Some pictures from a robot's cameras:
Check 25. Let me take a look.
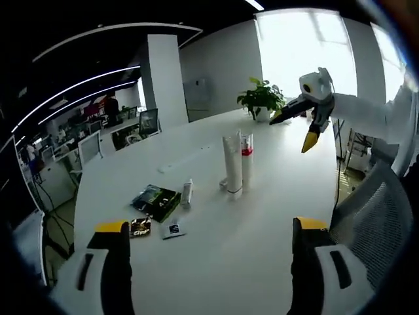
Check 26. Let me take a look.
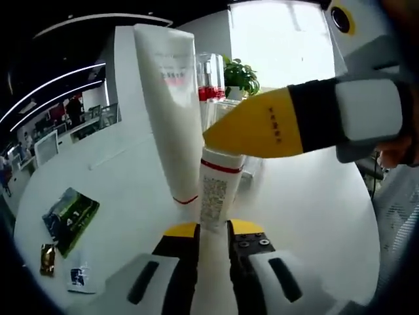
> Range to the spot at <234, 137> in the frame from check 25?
Approximately 0.292 metres.
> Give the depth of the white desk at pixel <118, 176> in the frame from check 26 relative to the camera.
0.221 metres or so.
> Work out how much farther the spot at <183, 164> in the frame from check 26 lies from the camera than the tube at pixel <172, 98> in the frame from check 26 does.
Roughly 0.025 metres.
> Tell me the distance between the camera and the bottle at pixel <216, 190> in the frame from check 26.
Its depth is about 0.088 metres.
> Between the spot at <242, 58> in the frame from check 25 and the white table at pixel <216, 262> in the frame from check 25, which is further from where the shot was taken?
Looks like the spot at <242, 58> in the frame from check 25.
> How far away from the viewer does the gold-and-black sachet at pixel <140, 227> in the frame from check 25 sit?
0.294 metres or so.
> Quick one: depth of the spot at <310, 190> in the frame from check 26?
Roughly 0.162 metres.
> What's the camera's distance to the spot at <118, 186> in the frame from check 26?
I'd estimate 0.197 metres.
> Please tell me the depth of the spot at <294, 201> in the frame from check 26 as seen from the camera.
0.151 metres or so.
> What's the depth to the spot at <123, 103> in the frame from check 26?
Maybe 2.067 metres.
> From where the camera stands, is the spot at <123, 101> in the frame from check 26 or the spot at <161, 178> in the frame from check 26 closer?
The nearer one is the spot at <161, 178> in the frame from check 26.
